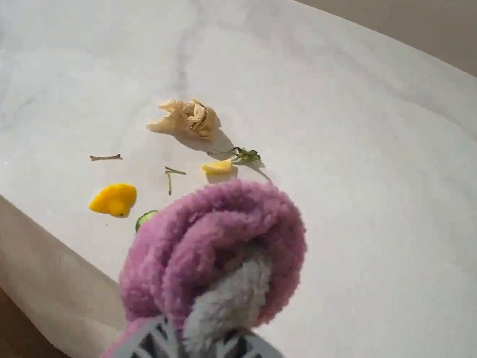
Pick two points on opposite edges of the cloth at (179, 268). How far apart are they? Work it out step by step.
Actual span ≈ 3.9 cm
Endpoints: (146, 222), (221, 327)
Span in the image = √((221 − 146)² + (327 − 222)²) = 129 px
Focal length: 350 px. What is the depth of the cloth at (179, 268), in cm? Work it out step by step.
Depth = focal length × actual span ÷ span in the image = 350 × 3.9 ÷ 129 = 10.6 cm
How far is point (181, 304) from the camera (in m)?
0.097
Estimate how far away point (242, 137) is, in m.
0.376
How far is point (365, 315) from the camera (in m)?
0.247
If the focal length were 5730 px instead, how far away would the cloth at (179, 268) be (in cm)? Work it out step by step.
Depth = focal length × actual span ÷ span in the image = 5730 × 3.9 ÷ 129 = 173.2 cm
